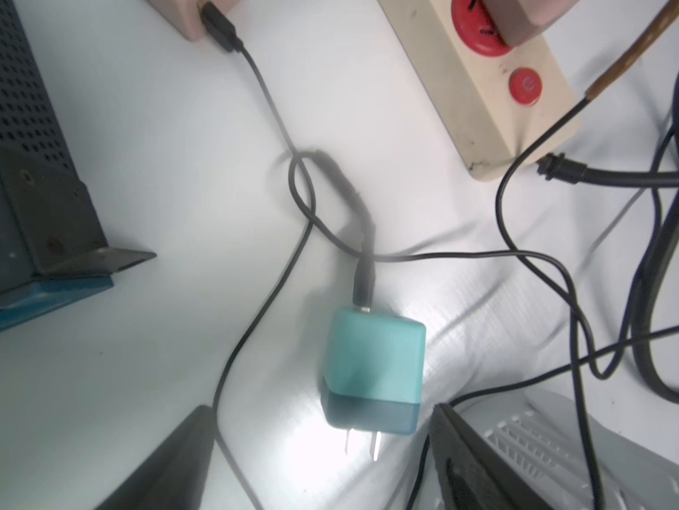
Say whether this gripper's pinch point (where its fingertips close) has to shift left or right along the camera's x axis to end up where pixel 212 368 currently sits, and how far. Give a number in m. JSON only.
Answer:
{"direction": "left", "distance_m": 0.055}

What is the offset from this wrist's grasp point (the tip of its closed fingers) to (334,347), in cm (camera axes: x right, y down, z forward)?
(0.4, -1.2, 3.0)

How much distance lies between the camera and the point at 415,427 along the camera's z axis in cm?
12.7

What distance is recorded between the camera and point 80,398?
120 millimetres

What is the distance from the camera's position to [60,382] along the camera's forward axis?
0.390ft

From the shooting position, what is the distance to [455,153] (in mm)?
164

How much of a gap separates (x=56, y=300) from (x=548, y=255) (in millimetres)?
240

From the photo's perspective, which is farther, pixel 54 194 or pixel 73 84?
pixel 73 84

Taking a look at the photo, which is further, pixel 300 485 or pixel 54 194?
pixel 300 485

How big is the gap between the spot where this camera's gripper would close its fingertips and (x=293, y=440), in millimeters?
60

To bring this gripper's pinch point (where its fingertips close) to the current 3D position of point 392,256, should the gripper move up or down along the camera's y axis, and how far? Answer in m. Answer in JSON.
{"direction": "up", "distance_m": 0.050}

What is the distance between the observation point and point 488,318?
165mm

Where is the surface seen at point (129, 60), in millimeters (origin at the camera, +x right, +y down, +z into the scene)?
(-101, -87, 129)

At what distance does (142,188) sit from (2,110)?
4.8 centimetres

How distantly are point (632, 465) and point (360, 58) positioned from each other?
0.20 metres

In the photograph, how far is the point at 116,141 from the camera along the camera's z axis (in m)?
0.13

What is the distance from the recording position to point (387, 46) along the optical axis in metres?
0.16

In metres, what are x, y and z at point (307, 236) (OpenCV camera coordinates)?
(-0.017, -0.009, 0.144)

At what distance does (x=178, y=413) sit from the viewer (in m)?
0.13

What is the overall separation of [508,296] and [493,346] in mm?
27

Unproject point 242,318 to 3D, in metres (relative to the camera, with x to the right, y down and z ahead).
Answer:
(-0.048, 0.029, 0.137)

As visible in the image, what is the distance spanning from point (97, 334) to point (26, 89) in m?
0.10

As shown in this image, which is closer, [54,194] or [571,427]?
[54,194]

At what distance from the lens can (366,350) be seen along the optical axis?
124 mm

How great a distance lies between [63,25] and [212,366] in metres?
0.17
